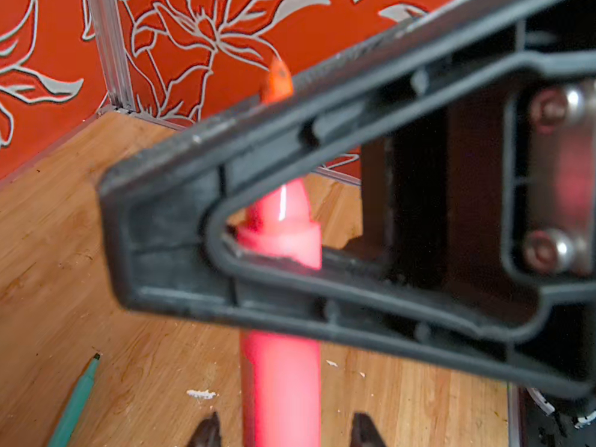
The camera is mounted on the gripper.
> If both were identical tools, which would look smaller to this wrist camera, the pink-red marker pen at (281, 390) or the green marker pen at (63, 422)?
the green marker pen
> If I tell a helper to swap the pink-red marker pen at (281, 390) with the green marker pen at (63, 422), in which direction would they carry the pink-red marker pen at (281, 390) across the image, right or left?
left
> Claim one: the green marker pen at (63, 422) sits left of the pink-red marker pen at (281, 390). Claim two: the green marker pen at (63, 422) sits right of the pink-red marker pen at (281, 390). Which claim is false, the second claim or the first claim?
the second claim
